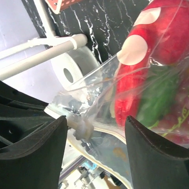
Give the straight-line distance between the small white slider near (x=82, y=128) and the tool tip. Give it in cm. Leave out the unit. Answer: 1.5
